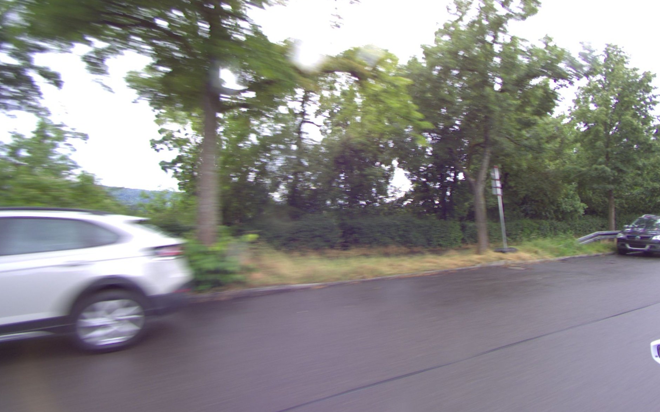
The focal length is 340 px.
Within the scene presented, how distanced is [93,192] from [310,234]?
7096 mm

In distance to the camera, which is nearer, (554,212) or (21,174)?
(21,174)

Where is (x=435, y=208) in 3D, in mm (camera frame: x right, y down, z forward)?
(5205, 126, 16874)

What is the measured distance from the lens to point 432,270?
346 inches

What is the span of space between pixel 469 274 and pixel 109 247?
24.4ft

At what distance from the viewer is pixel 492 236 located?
682 inches

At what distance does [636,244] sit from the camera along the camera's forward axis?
12817 mm

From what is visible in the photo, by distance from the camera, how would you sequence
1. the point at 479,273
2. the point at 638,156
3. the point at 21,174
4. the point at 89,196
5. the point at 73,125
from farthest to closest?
1. the point at 73,125
2. the point at 638,156
3. the point at 89,196
4. the point at 21,174
5. the point at 479,273

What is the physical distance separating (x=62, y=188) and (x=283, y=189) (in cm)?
744

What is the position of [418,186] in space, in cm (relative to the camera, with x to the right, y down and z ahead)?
(439, -95, 1711)

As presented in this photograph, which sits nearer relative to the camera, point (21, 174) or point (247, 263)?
point (247, 263)

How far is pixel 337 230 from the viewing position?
12.6 metres

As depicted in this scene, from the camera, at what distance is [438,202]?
1712 centimetres

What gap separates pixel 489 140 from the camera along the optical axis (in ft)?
36.8

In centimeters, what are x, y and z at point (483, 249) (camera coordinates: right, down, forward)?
(494, 135, 1104)

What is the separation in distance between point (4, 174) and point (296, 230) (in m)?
7.97

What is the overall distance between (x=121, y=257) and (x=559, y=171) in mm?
18692

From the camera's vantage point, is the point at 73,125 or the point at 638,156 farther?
the point at 73,125

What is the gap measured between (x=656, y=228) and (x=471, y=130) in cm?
791

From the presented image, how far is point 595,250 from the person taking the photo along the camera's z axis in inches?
518

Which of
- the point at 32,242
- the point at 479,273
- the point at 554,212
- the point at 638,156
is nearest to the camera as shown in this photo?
the point at 32,242

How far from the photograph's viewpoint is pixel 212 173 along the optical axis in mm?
6933

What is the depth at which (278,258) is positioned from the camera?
25.8ft
